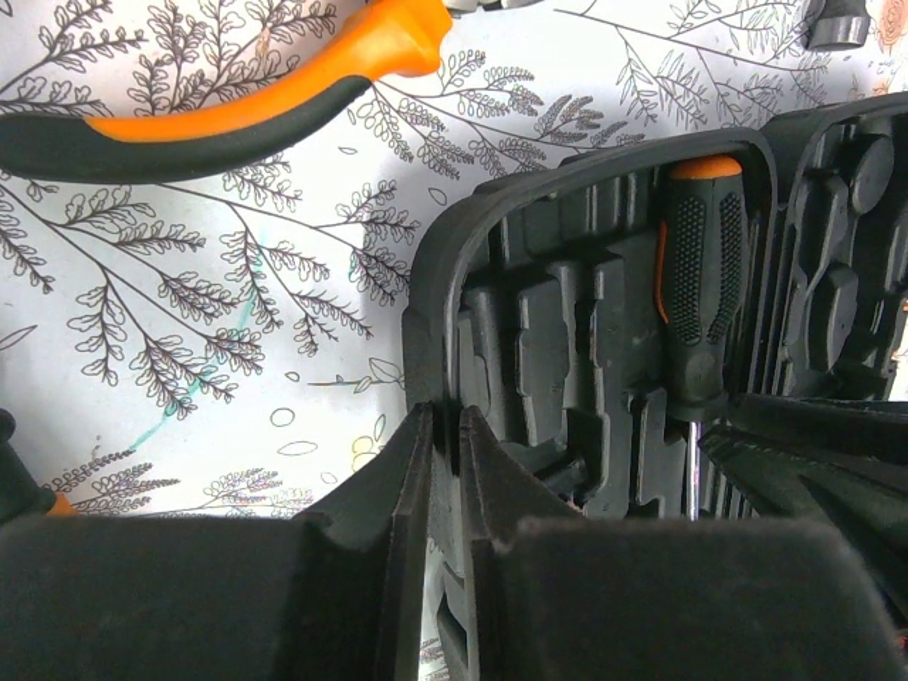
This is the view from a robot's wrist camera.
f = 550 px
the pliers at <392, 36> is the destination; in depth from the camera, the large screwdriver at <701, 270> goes closer
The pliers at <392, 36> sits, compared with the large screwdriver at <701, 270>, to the left in the photo.
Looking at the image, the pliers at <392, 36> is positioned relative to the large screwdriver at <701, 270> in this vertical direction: up.
